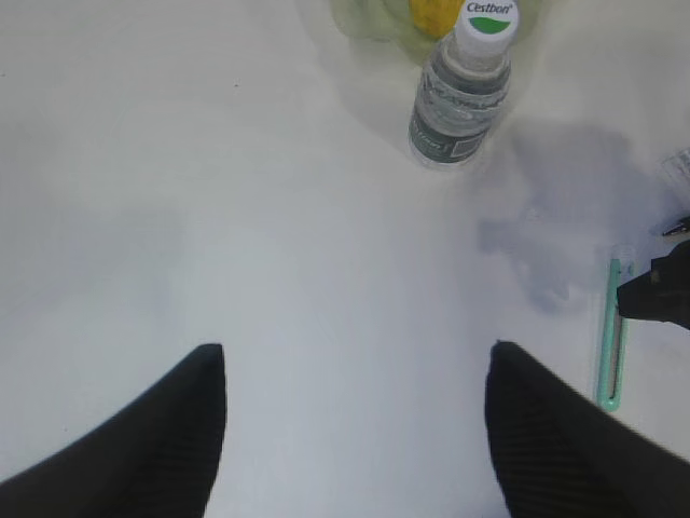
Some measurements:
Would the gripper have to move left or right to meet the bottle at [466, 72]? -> Should be right.
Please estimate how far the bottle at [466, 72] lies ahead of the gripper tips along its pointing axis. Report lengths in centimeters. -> Close to 23.3 cm.
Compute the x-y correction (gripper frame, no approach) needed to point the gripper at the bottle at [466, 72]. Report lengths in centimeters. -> You'd move 6.8 cm right and 5.3 cm up.
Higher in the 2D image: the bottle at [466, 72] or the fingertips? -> In the 2D image, the bottle at [466, 72] appears higher than the fingertips.
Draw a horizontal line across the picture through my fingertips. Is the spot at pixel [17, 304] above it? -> Yes.
